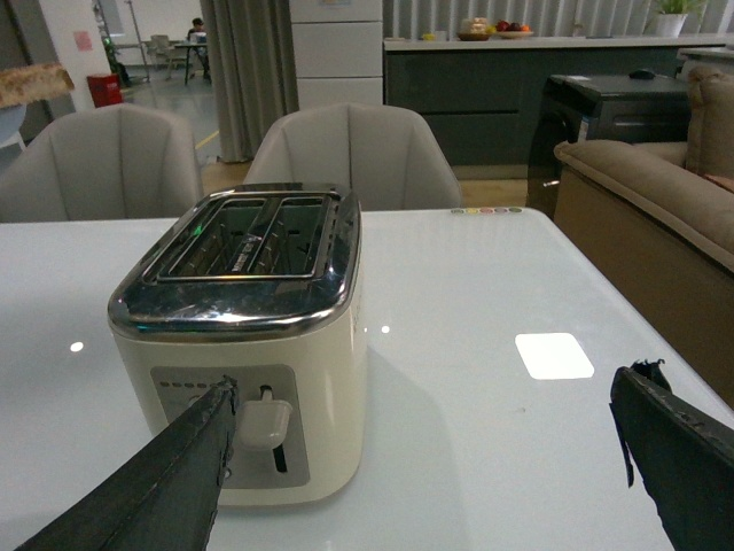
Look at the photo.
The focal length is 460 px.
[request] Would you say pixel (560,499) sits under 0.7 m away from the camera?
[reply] yes
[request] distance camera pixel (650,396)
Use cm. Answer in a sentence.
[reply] The distance from the camera to pixel (650,396) is 8.6 cm.
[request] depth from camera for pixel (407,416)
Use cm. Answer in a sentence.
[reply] The distance between the lens and pixel (407,416) is 43.7 cm.
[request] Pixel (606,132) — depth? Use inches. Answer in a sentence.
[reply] The z-distance from the camera to pixel (606,132) is 65.5 in.
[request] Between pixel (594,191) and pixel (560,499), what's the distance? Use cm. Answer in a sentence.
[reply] The distance of pixel (594,191) from pixel (560,499) is about 130.4 cm.
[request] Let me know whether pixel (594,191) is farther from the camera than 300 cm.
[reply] no
